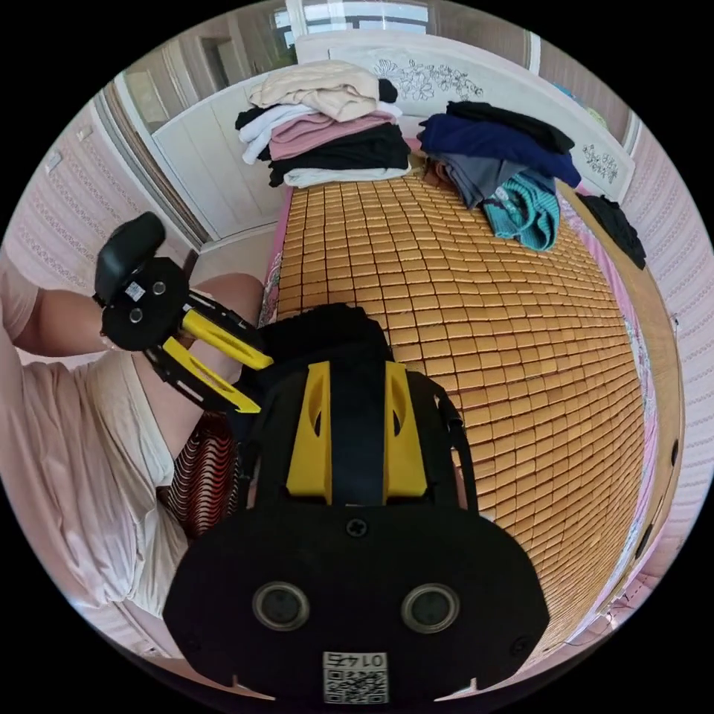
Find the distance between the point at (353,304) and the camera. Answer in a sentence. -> The scene depth at the point at (353,304) is 324 mm.
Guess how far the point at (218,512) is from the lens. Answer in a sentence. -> The point at (218,512) has a depth from the camera of 360 mm.
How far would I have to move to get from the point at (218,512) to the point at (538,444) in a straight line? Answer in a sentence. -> The Euclidean distance from the point at (218,512) to the point at (538,444) measures 690 mm.
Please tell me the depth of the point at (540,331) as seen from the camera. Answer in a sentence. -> Looking through the camera, the point at (540,331) is about 298 mm away.
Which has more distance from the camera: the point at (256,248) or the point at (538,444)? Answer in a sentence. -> Comparing the point at (538,444) with the point at (256,248), the object at greater depth is the point at (256,248).
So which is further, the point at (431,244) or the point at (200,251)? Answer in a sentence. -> Between the point at (431,244) and the point at (200,251), the object deeper in the scene is the point at (200,251).
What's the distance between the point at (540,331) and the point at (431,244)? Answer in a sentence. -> As the crow flies, the point at (540,331) to the point at (431,244) is 269 mm.
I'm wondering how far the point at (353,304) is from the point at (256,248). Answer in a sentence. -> The 3D distance between the point at (256,248) and the point at (353,304) comes to 1294 mm.
